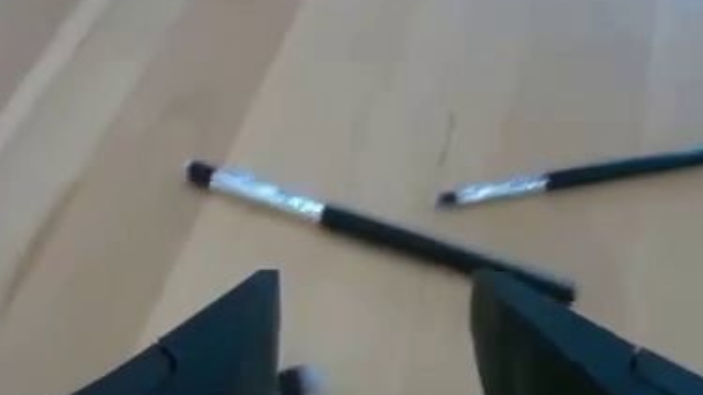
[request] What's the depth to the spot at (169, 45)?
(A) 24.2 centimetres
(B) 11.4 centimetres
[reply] (A) 24.2 centimetres
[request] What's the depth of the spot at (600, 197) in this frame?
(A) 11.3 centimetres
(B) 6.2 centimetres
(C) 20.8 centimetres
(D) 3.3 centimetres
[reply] (C) 20.8 centimetres
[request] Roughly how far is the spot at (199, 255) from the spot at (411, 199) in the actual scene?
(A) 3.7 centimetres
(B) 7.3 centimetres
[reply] (B) 7.3 centimetres
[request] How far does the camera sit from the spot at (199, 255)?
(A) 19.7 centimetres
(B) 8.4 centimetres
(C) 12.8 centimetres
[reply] (A) 19.7 centimetres
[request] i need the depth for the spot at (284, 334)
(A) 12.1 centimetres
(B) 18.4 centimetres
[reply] (B) 18.4 centimetres
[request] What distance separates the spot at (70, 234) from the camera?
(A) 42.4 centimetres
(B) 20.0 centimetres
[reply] (B) 20.0 centimetres
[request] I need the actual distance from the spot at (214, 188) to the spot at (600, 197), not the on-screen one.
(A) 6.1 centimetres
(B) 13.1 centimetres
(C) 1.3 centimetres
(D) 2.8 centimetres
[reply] (B) 13.1 centimetres
